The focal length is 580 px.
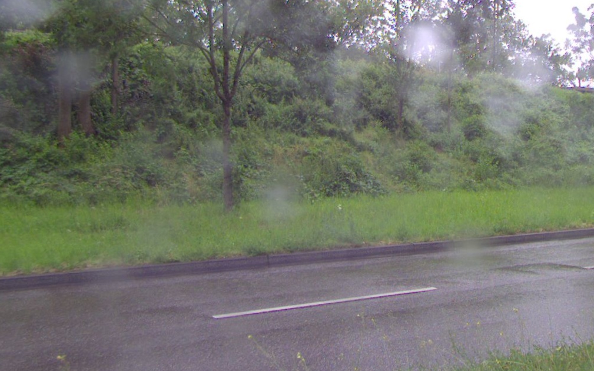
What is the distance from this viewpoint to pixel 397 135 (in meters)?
23.4

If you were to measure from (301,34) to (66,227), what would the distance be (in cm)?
580

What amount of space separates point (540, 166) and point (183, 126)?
13.5 metres

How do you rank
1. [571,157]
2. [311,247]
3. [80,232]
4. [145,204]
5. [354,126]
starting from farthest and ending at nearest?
[571,157]
[354,126]
[145,204]
[80,232]
[311,247]

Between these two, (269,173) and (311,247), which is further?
(269,173)

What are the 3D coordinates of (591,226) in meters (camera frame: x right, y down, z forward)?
(7.13, 0.96, 13.51)

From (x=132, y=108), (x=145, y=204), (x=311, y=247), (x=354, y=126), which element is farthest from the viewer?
(x=354, y=126)

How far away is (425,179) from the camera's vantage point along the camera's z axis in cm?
1938

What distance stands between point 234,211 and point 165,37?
4299 mm

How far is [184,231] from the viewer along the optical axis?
1095 centimetres

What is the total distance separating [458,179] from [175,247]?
12882 millimetres

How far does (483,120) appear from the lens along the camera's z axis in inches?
1002

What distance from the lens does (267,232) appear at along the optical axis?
36.0ft

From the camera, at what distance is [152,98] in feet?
67.5

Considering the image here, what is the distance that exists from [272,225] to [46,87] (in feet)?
38.9

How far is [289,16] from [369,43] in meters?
46.5

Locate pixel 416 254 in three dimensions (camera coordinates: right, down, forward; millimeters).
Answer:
(2392, 1323, 11464)

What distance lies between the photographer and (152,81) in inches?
442

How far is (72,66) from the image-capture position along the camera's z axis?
20389 mm

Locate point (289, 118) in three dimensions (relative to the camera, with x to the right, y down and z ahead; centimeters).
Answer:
(-23, -243, 2185)

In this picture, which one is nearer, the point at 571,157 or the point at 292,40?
the point at 292,40

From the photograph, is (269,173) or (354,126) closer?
(269,173)

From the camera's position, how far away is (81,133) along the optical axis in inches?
710
